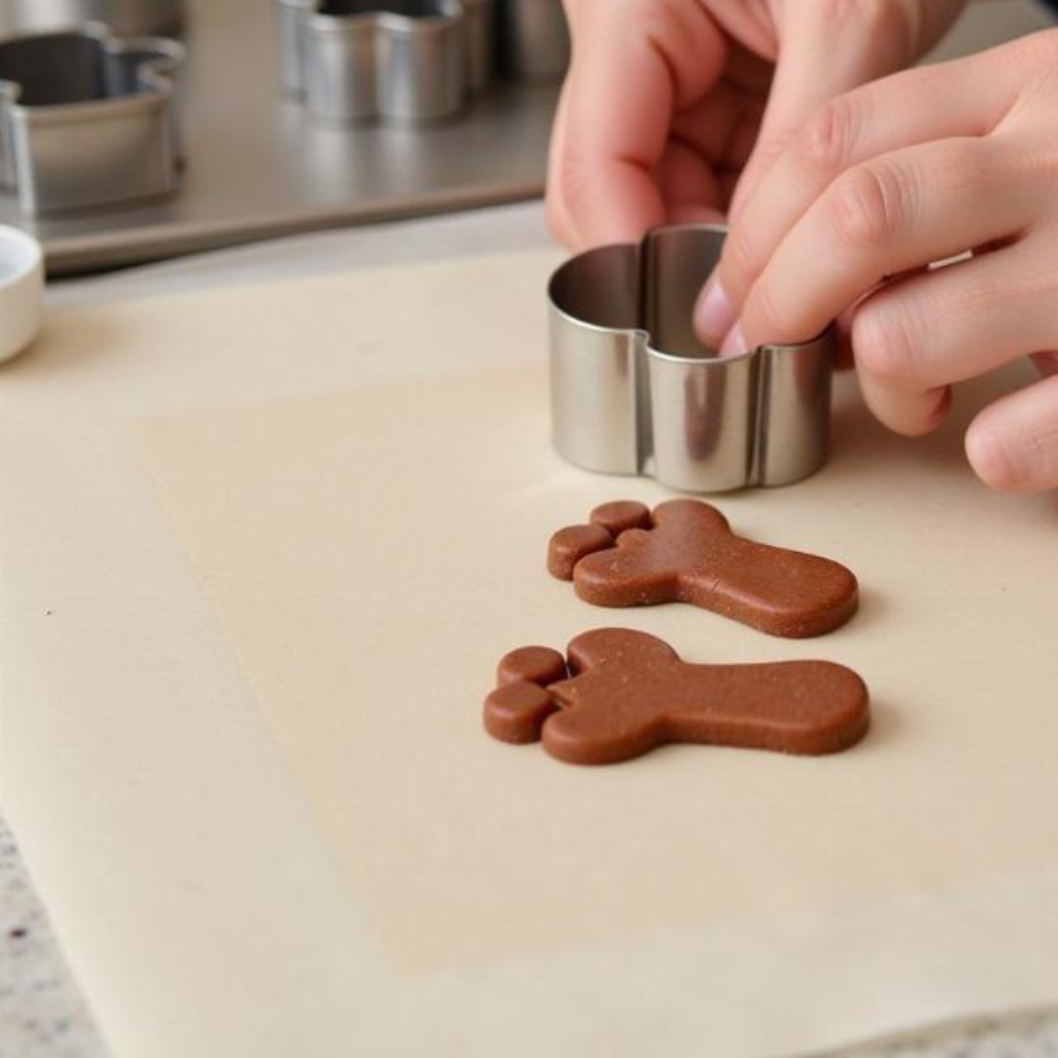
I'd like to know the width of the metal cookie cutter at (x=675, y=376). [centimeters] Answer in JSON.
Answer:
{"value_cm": 5.2}
